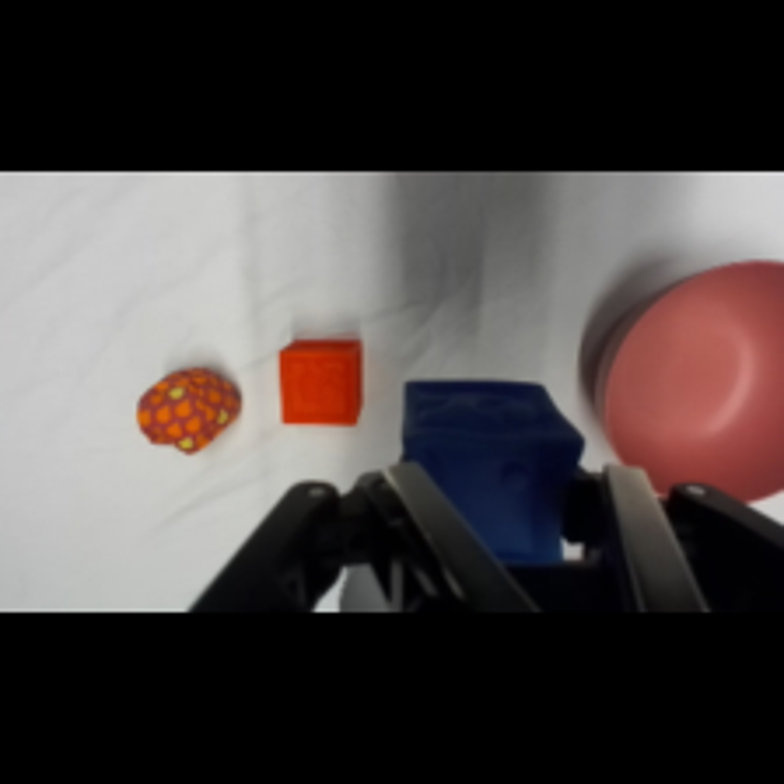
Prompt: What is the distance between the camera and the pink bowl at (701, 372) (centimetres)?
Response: 34.7 cm

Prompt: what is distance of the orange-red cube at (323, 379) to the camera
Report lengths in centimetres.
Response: 31.0 cm

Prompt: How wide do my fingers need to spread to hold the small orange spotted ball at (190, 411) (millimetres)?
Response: 69 mm

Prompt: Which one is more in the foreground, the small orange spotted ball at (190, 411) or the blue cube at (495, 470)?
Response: the blue cube

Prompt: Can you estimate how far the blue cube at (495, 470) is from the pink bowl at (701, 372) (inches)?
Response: 12.5 in

